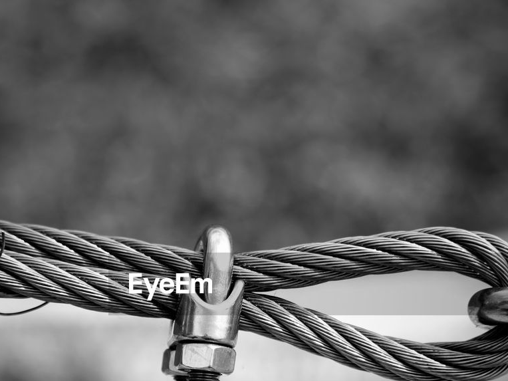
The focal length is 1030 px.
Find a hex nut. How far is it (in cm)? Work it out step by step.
Location: (199, 358)
Edge pixels: (163, 358), (235, 358)
Apparent span = 235 - 163 = 72 px
Real span ≈ 1.0 cm
Distance = focal length * real span / apparent span = 1030 * 1.0 / 72 = 14.3 cm
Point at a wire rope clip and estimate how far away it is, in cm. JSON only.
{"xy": [206, 325], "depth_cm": 14.5}
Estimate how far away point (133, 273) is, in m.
0.149
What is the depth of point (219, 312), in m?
0.146
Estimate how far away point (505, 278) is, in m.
0.149
